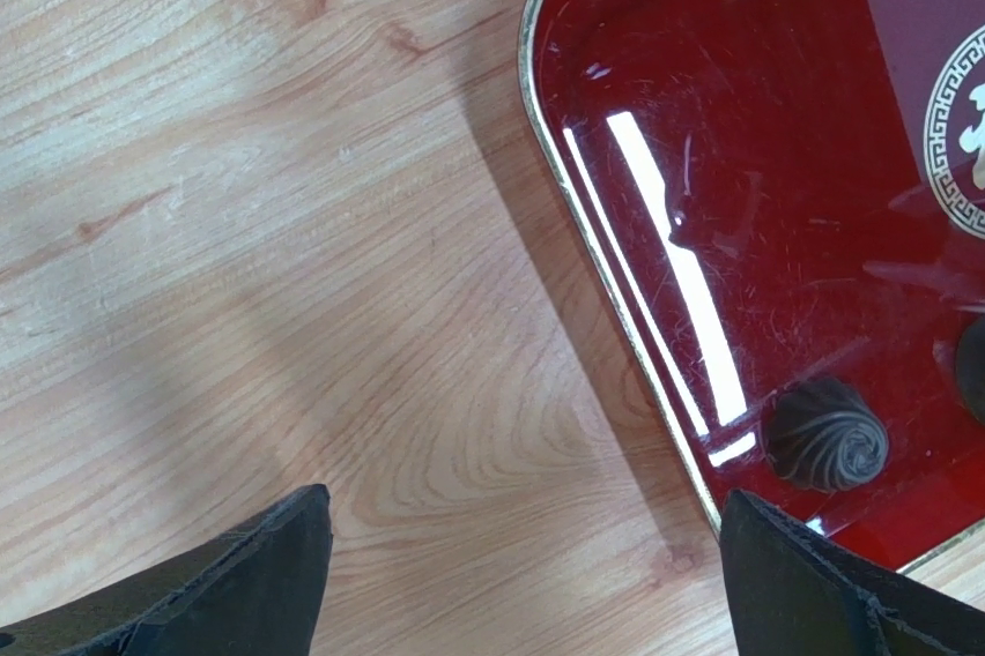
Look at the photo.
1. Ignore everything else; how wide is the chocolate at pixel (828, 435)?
Something like 1.1 inches.
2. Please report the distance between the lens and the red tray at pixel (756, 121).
About 6.9 inches from the camera.
